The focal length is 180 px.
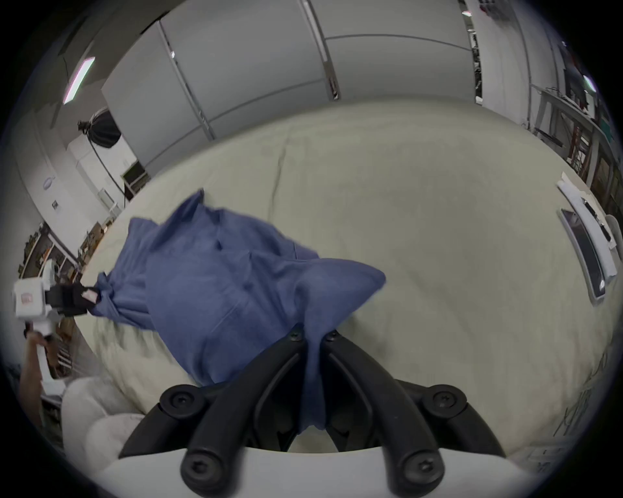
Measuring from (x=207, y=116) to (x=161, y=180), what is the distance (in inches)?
32.88

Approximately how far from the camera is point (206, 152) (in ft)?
2.039

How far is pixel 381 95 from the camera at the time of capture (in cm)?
62.1

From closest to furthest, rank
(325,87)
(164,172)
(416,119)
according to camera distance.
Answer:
(416,119) < (164,172) < (325,87)

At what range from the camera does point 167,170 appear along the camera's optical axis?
0.752 meters

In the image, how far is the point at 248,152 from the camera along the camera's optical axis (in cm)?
40.7

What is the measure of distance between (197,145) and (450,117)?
1.725 m

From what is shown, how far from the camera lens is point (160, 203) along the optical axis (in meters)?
0.419

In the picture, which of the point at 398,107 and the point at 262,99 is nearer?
the point at 398,107

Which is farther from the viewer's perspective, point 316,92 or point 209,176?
point 316,92

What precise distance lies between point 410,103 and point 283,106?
0.948 metres

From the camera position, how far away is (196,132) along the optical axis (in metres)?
1.127

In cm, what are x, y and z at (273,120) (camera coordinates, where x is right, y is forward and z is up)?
(-15.4, 62.8, 52.9)

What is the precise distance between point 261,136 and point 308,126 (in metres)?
0.163

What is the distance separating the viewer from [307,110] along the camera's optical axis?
0.615 meters

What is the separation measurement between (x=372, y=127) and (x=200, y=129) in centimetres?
148.9

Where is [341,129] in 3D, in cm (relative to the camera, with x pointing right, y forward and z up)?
(6.9, 35.5, 27.0)

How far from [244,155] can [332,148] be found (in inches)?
9.09

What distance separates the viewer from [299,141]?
0.360 meters

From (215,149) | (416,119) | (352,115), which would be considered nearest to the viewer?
(416,119)

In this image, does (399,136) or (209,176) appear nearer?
(399,136)

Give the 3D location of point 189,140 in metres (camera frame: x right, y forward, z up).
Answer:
(-1.042, 1.175, 0.936)

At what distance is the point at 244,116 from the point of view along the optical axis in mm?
1093
